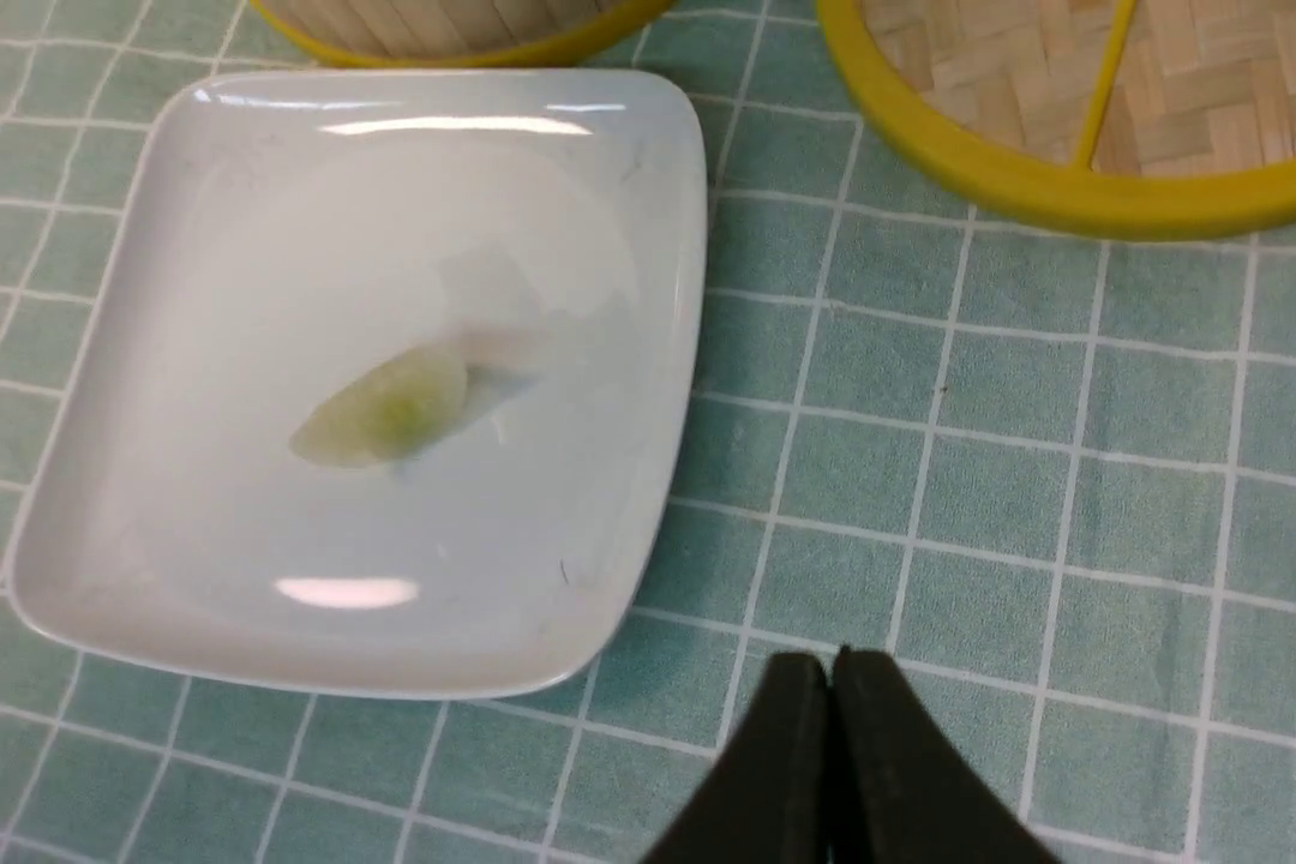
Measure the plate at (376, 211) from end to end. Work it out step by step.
Actual size ≈ 23.8 cm
Edges: (315, 690), (410, 72)
Size in pixels = √((410 − 315)² + (690 − 72)²) = 625 px
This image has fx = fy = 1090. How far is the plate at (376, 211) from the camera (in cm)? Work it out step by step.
Distance = focal length × actual size / size in pixels = 1090 × 23.8 / 625 = 41.5 cm
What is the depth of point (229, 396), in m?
0.416
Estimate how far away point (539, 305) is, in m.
0.406
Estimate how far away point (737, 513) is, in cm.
37.0
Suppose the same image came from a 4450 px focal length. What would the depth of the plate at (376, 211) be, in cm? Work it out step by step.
Distance = focal length × actual size / size in pixels = 4450 × 23.8 / 625 = 169.5 cm
